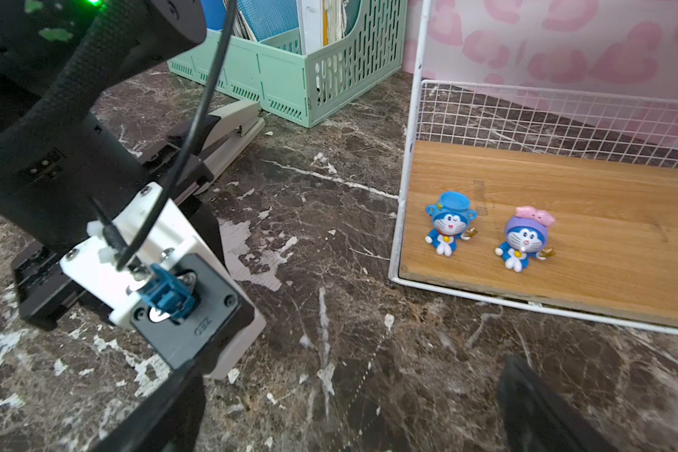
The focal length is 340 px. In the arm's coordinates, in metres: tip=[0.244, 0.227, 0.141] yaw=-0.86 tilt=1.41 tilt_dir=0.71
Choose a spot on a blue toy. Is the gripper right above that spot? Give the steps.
Blue toy: pixel (453, 215)
Where the gripper would land: below the picture
Gap right in the picture ≈ 0.075 m
Gap up in the picture ≈ 0.148 m
Picture right, in the arm's axes = (cos(yaw), sin(yaw)) = (cos(-0.86), sin(-0.86)) = (0.652, -0.758)
Picture up, in the arm's axes = (-sin(yaw), cos(yaw)) = (0.758, 0.652)
Move = gap right × picture right + gap up × picture up = 0.075 × (0.652, -0.758) + 0.148 × (0.758, 0.652) = (0.161, 0.040) m
Goal = tip + move = (0.244, 0.227) + (0.161, 0.040) = (0.405, 0.267) m
Length of the move = √(0.161² + 0.040²) = 0.166 m
Lined up (within 0.02 m)? 0.166 ≥ 0.02, so no
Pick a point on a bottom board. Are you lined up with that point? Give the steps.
Bottom board: pixel (653, 259)
Where the gripper would land: below the picture
Gap right in the picture ≈ 0.245 m
Gap up in the picture ≈ 0.145 m
Picture right, in the arm's axes = (cos(yaw), sin(yaw)) = (cos(-0.86), sin(-0.86)) = (0.652, -0.758)
Picture up, in the arm's axes = (-sin(yaw), cos(yaw)) = (0.758, 0.652)
Move = gap right × picture right + gap up × picture up = 0.245 × (0.652, -0.758) + 0.145 × (0.758, 0.652) = (0.270, -0.091) m
Goal = tip + move = (0.244, 0.227) + (0.270, -0.091) = (0.514, 0.136) m
Length of the move = √(0.270² + (-0.091)²) = 0.285 m
Lined up (within 0.02 m)? 0.285 ≥ 0.02, so no
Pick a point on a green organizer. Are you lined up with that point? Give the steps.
Green organizer: pixel (299, 86)
Where the gripper would land: below the picture
Gap right in the picture ≈ -0.069 m
Gap up in the picture ≈ 0.361 m
Picture right, in the arm's axes = (cos(yaw), sin(yaw)) = (cos(-0.86), sin(-0.86)) = (0.652, -0.758)
Picture up, in the arm's axes = (-sin(yaw), cos(yaw)) = (0.758, 0.652)
Move = gap right × picture right + gap up × picture up = -0.069 × (0.652, -0.758) + 0.361 × (0.758, 0.652) = (0.229, 0.288) m
Goal = tip + move = (0.244, 0.227) + (0.229, 0.288) = (0.473, 0.515) m
Length of the move = √(0.229² + 0.288²) = 0.368 m
Lined up (within 0.02 m)? 0.368 ≥ 0.02, so no
